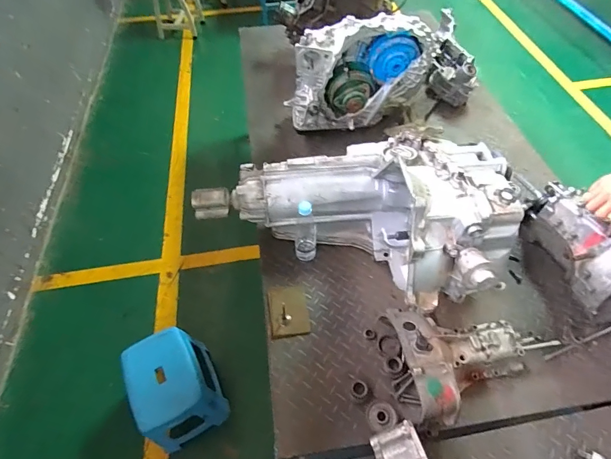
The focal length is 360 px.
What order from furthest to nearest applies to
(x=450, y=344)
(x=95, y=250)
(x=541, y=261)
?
(x=95, y=250) → (x=541, y=261) → (x=450, y=344)

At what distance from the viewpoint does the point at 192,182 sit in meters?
2.050

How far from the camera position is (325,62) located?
4.053 ft

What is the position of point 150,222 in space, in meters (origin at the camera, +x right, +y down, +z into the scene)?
(-0.864, -0.040, 2.034)

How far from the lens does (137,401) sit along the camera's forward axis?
1.246 m

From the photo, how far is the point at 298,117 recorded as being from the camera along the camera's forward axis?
4.447 ft

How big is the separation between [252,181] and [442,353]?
0.649 meters

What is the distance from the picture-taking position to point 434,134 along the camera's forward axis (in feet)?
3.267

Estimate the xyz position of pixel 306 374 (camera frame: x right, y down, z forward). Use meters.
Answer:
(0.003, 0.359, 0.903)

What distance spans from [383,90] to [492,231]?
26.80 inches

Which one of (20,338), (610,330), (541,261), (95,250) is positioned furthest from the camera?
(95,250)

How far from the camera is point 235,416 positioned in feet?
4.864

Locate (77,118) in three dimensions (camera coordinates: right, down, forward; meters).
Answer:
(-1.441, -0.700, 2.299)

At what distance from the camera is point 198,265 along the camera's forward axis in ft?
6.140

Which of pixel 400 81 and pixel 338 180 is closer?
pixel 338 180

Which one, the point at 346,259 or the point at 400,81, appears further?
the point at 400,81

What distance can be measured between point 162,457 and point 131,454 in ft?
0.383

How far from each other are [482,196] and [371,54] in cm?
72.0

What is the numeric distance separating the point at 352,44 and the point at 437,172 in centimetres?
60.2

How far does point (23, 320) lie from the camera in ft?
5.411

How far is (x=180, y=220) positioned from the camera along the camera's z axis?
6.649 feet

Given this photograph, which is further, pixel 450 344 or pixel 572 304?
pixel 572 304

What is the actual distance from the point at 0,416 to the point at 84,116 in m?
1.789
